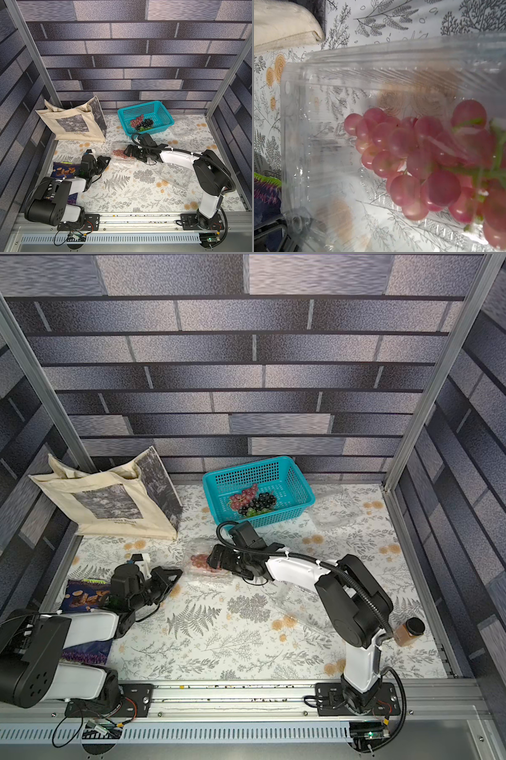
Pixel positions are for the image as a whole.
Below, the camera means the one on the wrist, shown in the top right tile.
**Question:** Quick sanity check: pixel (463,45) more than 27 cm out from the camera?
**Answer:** no

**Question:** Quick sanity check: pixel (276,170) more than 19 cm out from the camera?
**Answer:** yes

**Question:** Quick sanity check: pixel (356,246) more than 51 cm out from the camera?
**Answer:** no

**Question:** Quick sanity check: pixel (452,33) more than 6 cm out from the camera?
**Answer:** yes

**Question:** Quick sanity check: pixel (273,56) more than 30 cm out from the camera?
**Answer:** yes

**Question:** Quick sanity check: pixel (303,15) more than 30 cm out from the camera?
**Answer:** no

